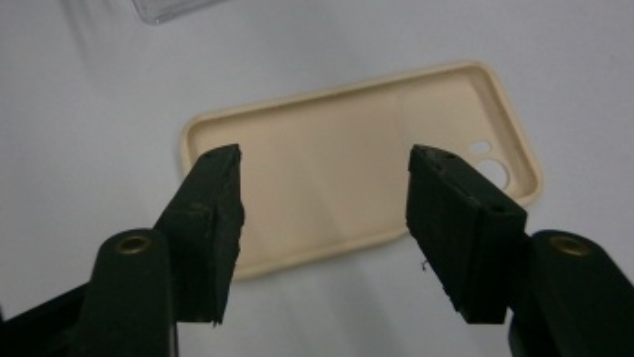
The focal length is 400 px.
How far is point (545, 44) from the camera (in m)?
0.229
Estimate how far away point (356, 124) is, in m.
0.207
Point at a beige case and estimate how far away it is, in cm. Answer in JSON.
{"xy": [327, 139], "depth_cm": 20.4}
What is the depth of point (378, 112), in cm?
21.0
